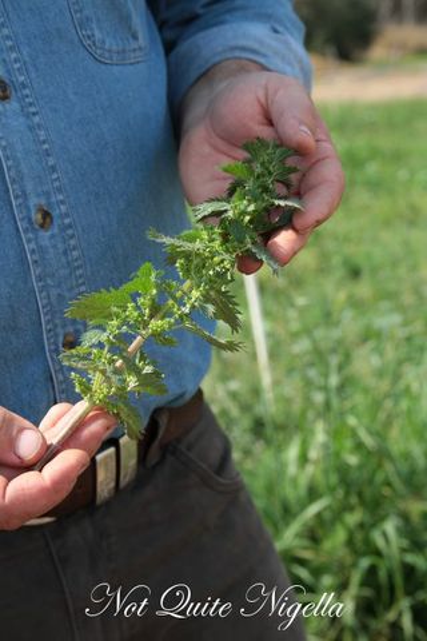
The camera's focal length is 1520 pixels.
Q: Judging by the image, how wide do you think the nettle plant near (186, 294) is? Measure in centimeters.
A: 9.3 centimeters
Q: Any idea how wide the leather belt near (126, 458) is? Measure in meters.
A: 0.033 meters
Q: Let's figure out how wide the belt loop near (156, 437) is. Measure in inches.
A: 0.5 inches
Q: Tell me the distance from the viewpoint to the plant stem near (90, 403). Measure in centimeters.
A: 94.8 centimeters
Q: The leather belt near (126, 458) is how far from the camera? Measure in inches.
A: 44.3 inches
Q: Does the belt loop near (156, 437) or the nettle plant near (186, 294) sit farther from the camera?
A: the belt loop
